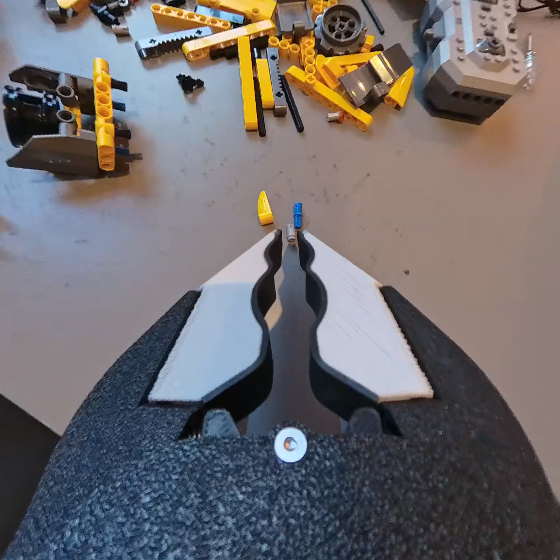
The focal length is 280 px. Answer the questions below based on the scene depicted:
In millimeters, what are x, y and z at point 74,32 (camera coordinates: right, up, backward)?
(-141, 171, -192)

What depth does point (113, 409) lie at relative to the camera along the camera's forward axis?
2.53 inches

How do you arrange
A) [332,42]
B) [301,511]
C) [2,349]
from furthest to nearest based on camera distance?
[332,42], [2,349], [301,511]

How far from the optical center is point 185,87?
18.6 centimetres

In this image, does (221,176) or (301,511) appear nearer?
(301,511)

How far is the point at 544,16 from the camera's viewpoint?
238 millimetres

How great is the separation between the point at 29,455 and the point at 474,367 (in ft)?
0.633

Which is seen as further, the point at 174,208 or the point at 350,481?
the point at 174,208

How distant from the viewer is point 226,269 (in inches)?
4.19

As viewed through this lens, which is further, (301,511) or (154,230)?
(154,230)

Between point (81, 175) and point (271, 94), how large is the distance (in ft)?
0.427

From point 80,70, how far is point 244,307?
0.215 meters

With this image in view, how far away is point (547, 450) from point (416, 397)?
0.562 ft

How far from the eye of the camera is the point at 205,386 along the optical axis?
0.223 feet

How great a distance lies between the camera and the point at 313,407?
6.18 inches

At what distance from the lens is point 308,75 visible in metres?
0.188

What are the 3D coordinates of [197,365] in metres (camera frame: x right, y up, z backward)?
(-0.020, -0.021, -0.073)

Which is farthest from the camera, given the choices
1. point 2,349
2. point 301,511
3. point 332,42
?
point 332,42

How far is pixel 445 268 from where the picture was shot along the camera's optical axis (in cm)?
18.0

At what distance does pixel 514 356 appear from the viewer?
6.74 inches

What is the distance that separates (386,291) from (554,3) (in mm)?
357

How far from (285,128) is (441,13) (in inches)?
5.67

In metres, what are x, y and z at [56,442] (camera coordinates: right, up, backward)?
(-0.108, -0.078, -0.148)
